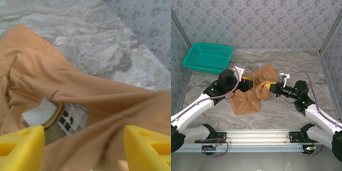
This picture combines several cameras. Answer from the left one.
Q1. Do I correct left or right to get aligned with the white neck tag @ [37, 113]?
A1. I'd say left.

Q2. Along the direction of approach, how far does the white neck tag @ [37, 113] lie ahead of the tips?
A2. Approx. 16.7 cm.

